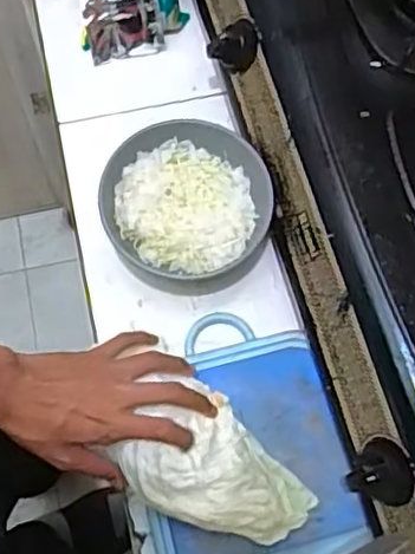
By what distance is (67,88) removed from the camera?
2.910 ft

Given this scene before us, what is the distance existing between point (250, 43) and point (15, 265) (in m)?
0.98

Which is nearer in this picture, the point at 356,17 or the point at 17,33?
the point at 356,17

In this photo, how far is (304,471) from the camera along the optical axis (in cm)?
64.7

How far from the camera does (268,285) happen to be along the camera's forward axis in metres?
0.72

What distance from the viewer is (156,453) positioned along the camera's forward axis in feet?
1.89

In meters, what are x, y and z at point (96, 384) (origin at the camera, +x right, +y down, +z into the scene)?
(-0.087, 0.084, 0.562)

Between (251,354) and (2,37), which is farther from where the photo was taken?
(2,37)

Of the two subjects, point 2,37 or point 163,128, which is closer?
point 163,128

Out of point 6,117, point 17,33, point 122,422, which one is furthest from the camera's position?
point 6,117

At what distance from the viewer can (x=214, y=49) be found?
0.69 meters

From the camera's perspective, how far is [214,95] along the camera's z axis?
78.5 cm

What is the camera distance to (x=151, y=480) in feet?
1.91

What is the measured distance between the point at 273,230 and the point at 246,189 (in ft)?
0.19

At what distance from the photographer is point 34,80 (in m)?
1.09

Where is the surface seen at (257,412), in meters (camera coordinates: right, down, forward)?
(0.045, 0.123, 0.656)

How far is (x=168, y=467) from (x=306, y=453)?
0.466 feet

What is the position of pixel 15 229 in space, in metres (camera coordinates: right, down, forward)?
(-0.417, -0.103, 1.547)

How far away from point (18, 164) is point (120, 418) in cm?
92.6

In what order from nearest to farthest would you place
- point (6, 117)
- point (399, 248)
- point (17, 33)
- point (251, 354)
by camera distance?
point (399, 248)
point (251, 354)
point (17, 33)
point (6, 117)

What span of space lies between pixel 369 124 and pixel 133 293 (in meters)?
0.28

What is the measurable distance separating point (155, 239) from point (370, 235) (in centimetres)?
20.2

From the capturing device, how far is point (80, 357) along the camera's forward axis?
0.58 meters
